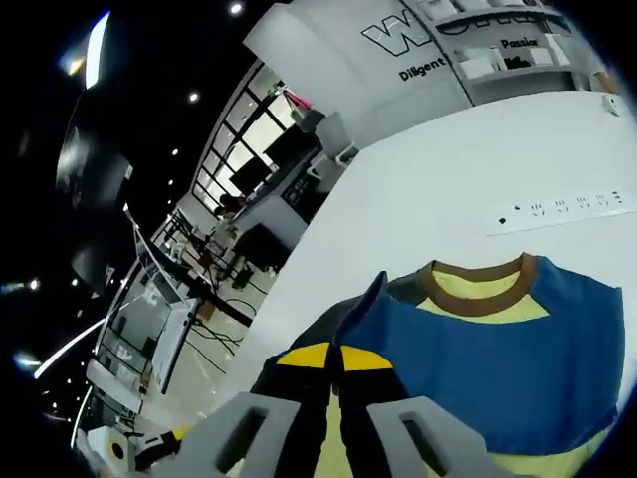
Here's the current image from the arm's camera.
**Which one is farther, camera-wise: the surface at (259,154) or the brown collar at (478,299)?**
The surface at (259,154) is further.

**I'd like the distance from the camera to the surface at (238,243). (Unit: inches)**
Maybe 95.6 inches.

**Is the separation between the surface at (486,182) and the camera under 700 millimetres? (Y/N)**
Y.

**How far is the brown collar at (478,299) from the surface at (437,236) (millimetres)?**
Just about 124 millimetres.

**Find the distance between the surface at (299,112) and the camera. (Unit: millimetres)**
Approximately 1967 millimetres.

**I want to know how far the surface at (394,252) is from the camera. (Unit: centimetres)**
Its depth is about 31.4 centimetres.

